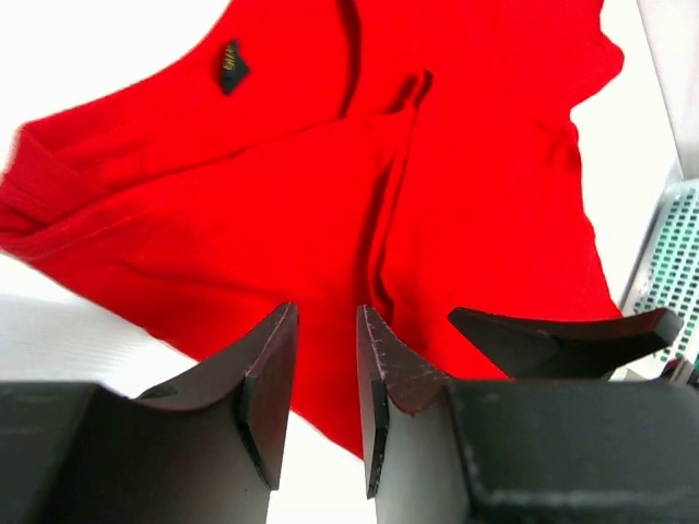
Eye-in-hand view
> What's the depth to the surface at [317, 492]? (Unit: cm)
29.4 cm.
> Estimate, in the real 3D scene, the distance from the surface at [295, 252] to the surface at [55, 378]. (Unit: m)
0.122 m.
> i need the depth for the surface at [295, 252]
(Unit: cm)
23.3 cm.
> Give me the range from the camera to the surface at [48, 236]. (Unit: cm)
15.6 cm.
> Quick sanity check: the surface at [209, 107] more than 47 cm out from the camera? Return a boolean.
False
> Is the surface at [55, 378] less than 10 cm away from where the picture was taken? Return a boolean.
False
